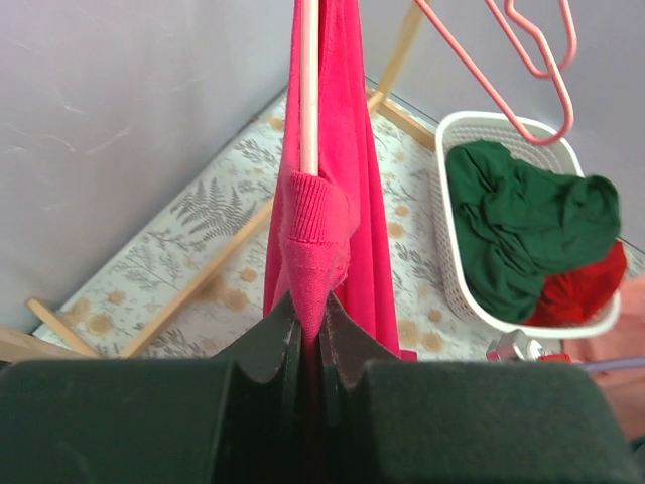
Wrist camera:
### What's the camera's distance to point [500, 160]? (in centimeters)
About 59.1 centimeters.

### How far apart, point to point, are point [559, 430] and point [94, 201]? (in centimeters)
About 53.0 centimeters.

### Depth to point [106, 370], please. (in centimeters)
About 3.3 centimeters.

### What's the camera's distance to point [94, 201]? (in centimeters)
About 47.2 centimeters.

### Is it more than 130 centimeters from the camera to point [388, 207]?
No.

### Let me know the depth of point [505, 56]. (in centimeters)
About 60.2 centimeters.

